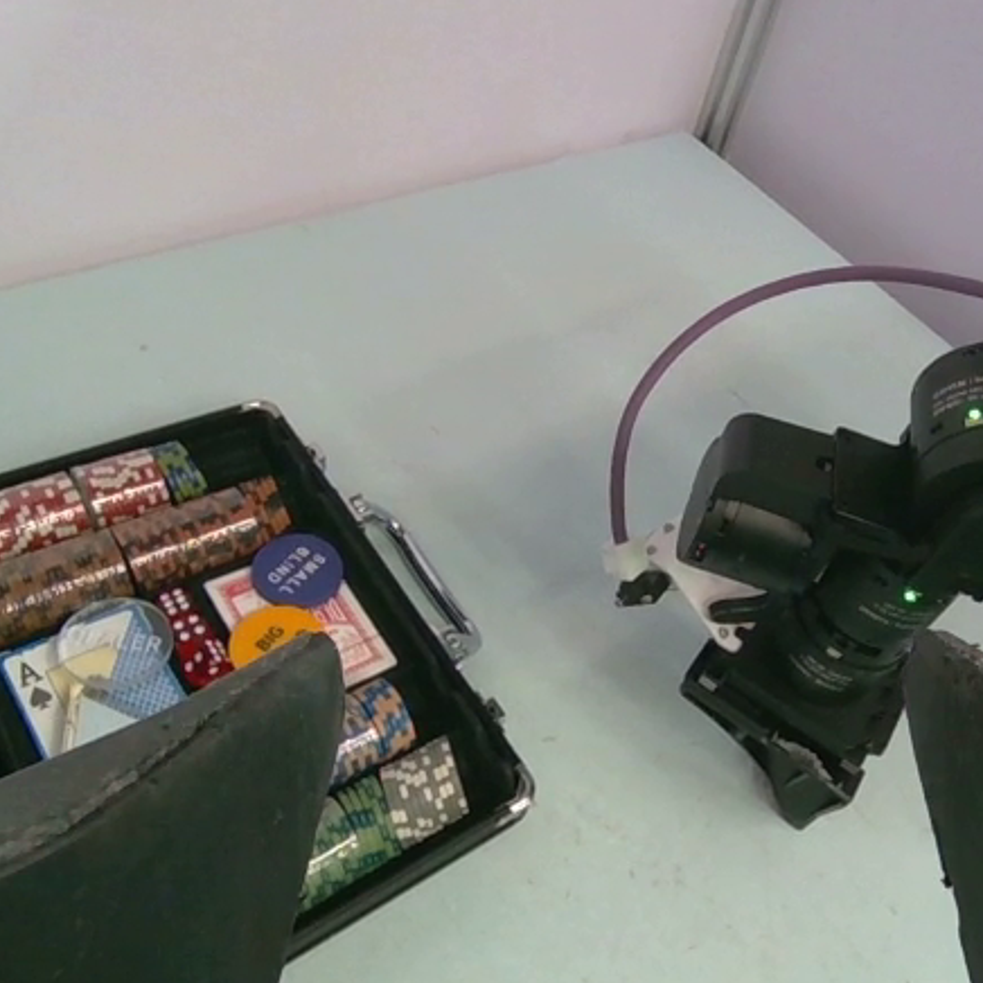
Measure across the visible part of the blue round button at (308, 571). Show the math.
Physical size ≈ 4.7 cm
Opposite edges: (253, 571), (343, 571)
Size in pixels = 343 - 253 = 90 px
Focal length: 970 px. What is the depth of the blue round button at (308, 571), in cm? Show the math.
Distance from the camera = focal length · physical size / size in pixels = 970 · 4.7 / 90 = 50.7 cm
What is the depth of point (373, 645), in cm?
51.4
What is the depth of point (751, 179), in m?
1.029
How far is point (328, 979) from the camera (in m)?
0.434
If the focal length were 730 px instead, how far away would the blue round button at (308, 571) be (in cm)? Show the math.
Distance from the camera = focal length · physical size / size in pixels = 730 · 4.7 / 90 = 38.1 cm
